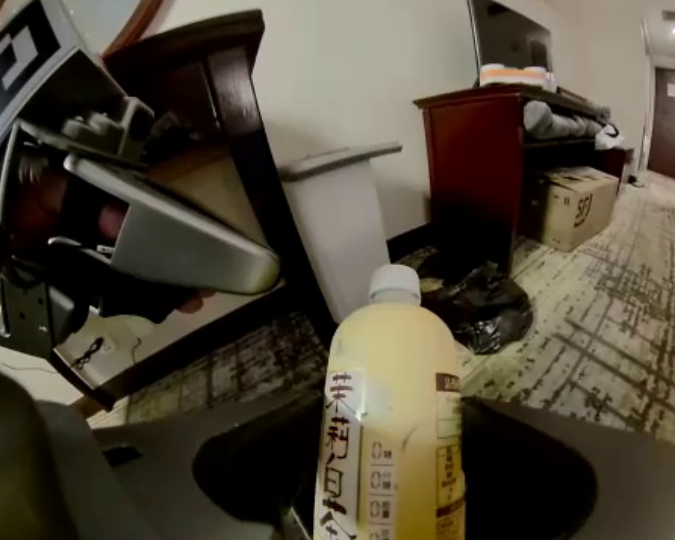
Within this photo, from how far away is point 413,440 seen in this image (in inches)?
2.49

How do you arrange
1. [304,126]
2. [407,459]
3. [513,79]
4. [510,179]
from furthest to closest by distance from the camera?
[304,126] → [510,179] → [513,79] → [407,459]

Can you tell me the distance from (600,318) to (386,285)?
2.866 feet

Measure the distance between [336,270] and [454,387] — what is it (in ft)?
1.840

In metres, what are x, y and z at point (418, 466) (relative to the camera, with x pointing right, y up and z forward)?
(0.024, -0.067, 0.059)

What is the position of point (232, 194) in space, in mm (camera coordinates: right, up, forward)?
(-352, 246, 735)

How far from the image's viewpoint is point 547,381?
37.6cm

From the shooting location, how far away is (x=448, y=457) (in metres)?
0.061

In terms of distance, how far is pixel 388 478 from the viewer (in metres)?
0.058

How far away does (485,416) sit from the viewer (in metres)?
0.056

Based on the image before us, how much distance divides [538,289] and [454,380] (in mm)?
862

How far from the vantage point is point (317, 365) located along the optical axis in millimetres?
692

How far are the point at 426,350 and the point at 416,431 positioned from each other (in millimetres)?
32

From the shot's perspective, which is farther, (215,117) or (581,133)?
(581,133)

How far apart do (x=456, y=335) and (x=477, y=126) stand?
2.228 ft

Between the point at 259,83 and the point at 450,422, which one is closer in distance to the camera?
the point at 450,422

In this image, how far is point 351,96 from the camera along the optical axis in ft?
2.299

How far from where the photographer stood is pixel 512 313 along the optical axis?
1.651 ft

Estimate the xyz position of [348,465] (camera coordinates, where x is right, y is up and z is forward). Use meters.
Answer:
(0.001, -0.067, 0.065)

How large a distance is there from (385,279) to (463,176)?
843 mm

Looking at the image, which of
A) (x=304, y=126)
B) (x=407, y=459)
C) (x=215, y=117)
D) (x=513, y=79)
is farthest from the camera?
(x=304, y=126)

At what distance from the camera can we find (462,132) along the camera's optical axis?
64.8cm

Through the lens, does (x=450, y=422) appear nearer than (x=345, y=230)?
Yes
